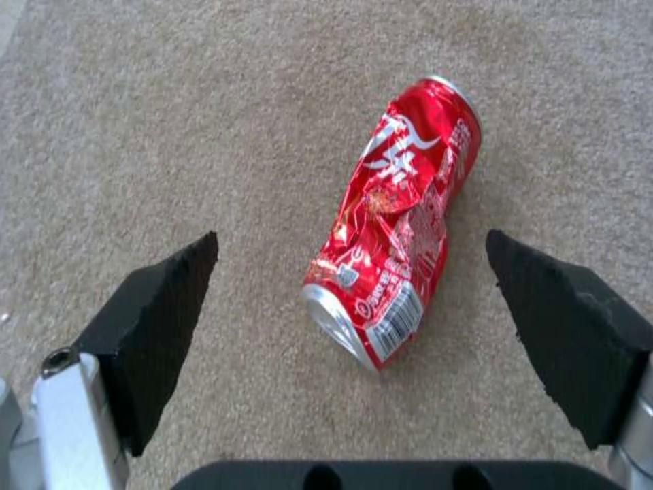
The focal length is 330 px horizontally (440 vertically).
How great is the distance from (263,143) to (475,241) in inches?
6.20

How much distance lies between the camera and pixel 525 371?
189 millimetres

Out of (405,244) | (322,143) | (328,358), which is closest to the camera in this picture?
(405,244)

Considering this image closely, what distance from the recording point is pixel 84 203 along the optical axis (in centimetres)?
25.6

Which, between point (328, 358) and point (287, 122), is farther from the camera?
point (287, 122)

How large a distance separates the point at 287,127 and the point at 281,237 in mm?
66

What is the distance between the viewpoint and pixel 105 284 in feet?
0.77

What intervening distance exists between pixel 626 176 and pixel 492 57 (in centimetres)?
10.4

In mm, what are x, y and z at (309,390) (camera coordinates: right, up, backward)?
(-11, -67, -201)

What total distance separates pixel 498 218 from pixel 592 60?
11.6 centimetres

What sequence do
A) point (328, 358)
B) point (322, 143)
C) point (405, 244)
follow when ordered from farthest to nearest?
point (322, 143) > point (328, 358) > point (405, 244)

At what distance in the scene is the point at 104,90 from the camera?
0.926ft

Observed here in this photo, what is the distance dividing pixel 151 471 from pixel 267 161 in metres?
0.17

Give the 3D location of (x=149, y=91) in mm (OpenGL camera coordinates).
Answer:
(-150, 95, -276)

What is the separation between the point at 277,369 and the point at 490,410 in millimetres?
125

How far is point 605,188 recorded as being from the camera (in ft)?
0.69

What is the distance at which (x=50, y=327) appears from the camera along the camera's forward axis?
0.23 m

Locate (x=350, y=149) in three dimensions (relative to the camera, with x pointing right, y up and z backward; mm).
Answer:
(16, 50, -239)

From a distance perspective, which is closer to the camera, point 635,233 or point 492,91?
point 635,233

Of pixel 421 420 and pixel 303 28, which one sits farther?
pixel 303 28

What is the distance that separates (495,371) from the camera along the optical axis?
7.50 inches

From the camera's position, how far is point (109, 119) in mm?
274

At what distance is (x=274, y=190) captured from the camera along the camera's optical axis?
9.37 inches
